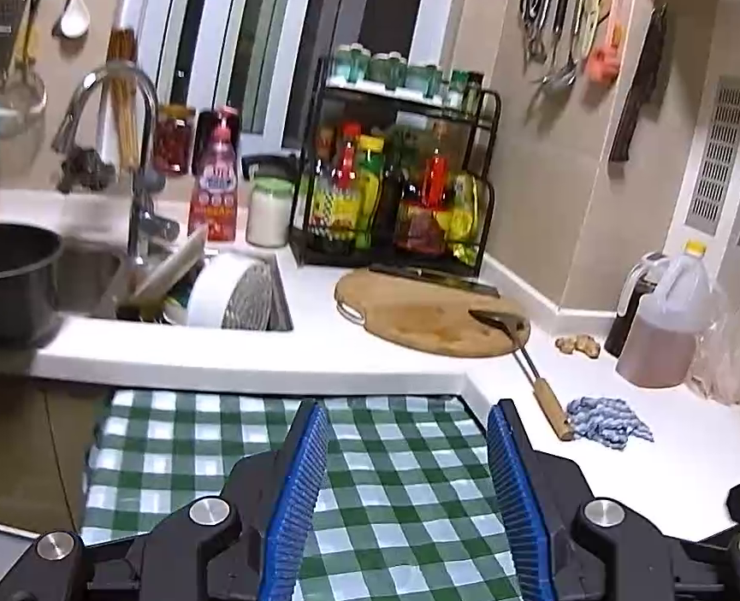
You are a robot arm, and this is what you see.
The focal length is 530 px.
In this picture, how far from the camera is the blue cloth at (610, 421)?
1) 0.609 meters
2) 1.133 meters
1) 0.609 meters

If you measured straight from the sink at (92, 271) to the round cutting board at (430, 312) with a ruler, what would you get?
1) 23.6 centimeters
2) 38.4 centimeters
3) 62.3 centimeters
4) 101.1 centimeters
3) 62.3 centimeters

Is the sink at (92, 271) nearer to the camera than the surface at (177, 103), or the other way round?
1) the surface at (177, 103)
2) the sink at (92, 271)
2) the sink at (92, 271)

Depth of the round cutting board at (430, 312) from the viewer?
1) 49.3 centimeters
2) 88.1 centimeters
2) 88.1 centimeters

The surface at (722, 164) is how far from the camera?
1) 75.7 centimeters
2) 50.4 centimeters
1) 75.7 centimeters

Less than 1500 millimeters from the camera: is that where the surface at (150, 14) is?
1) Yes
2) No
1) Yes

